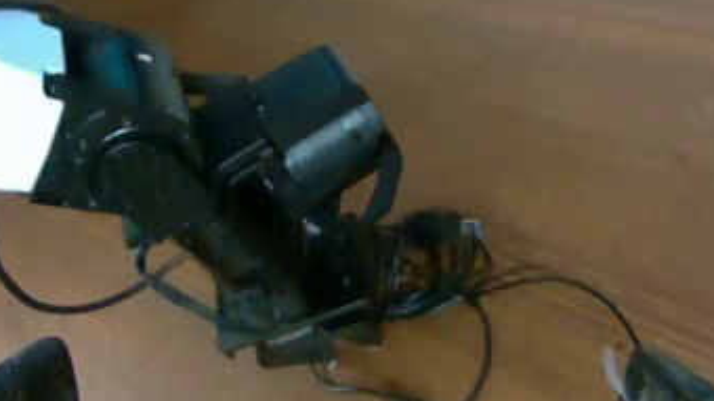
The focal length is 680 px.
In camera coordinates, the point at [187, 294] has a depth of 55.9 cm.
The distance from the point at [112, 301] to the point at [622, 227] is 41.2 cm.
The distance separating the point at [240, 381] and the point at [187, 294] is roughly 9.1 cm.
